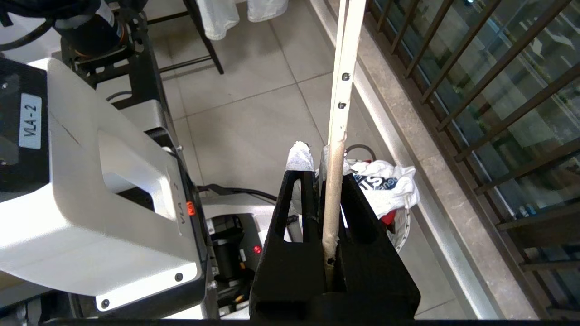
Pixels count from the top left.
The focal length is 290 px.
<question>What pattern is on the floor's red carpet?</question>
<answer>The floor isn't carpeted in red; it has plain greyish tiles.</answer>
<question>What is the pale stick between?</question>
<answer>The black gripper's fingers</answer>
<question>Roughly how far is the white garment located at (390, 185) from the laundry basket located at (403, 231) in the actual scene in m? No need to be exact. Digits only.</question>
<answer>0.18</answer>
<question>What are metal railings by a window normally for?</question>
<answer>Keeping people from falling</answer>
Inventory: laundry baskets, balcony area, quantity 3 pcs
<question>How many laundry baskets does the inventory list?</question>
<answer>The inventory lists 3 pcs of laundry baskets.</answer>
